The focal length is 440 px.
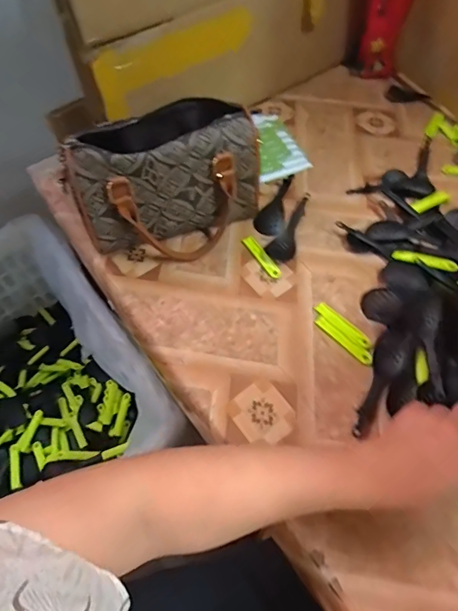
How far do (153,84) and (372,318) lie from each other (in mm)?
465

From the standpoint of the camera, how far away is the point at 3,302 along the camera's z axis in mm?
1164

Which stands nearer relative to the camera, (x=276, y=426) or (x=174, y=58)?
(x=276, y=426)

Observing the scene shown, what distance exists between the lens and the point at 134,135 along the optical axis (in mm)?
509

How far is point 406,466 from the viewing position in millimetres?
382

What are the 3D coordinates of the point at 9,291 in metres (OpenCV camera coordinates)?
(-0.557, -0.041, 1.153)

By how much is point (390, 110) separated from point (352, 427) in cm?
58.2

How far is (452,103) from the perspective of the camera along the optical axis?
0.806 meters

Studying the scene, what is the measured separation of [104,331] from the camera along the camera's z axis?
90.9 centimetres

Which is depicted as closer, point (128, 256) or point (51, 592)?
point (51, 592)

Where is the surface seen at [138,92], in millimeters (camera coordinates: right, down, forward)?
(-136, -321, 637)

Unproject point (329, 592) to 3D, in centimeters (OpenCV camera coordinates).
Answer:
(8.7, 24.4, 41.3)

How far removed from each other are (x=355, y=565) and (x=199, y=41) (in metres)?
0.678

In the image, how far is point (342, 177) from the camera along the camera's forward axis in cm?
66.1

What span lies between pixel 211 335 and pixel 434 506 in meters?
0.274

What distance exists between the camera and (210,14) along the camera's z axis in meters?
0.610

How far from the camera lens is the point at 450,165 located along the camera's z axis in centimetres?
66.3

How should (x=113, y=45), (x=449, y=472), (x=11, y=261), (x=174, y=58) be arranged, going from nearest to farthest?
1. (x=449, y=472)
2. (x=113, y=45)
3. (x=174, y=58)
4. (x=11, y=261)

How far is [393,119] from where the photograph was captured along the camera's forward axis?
2.439ft

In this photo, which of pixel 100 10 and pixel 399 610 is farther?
pixel 100 10

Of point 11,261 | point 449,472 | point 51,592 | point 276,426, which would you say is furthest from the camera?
point 11,261

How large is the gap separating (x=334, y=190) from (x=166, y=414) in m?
0.449
